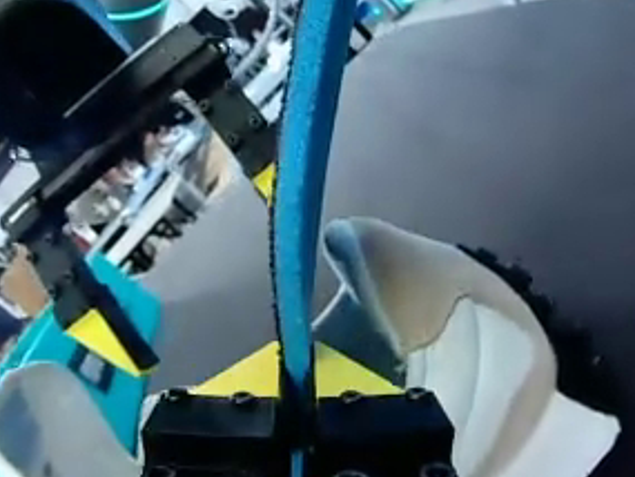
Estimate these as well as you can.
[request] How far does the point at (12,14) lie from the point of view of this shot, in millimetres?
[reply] 123 millimetres
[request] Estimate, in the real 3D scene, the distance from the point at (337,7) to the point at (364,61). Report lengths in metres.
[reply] 0.860 metres
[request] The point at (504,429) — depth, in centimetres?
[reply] 12.4 centimetres
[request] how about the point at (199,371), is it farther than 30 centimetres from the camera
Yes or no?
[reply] Yes
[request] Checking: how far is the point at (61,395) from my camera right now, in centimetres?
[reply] 14.5 centimetres
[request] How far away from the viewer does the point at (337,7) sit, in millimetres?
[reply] 65 millimetres
